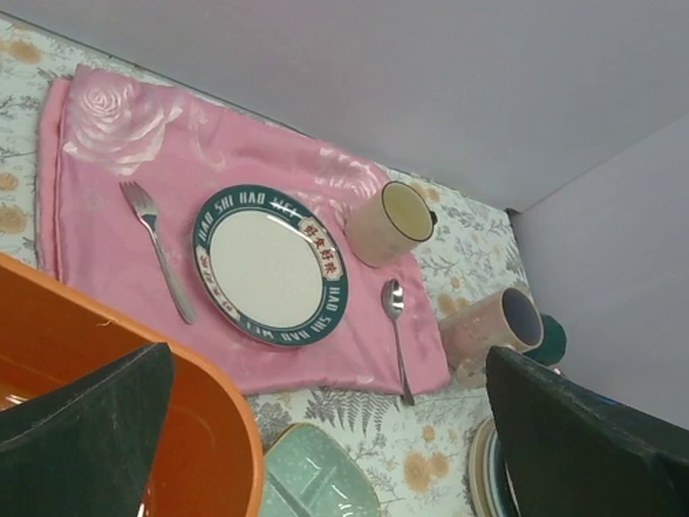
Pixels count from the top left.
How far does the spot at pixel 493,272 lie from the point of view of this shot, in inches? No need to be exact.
It's 36 inches away.

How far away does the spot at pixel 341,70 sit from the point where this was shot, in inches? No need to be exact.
It's about 28 inches away.

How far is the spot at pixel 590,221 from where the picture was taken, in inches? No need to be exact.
Around 38 inches.

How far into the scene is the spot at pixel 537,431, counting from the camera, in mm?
The camera is 111 millimetres from the spot at pixel 537,431.

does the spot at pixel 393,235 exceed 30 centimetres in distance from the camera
Yes

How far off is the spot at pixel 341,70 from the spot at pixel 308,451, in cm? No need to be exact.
Just about 48 centimetres.

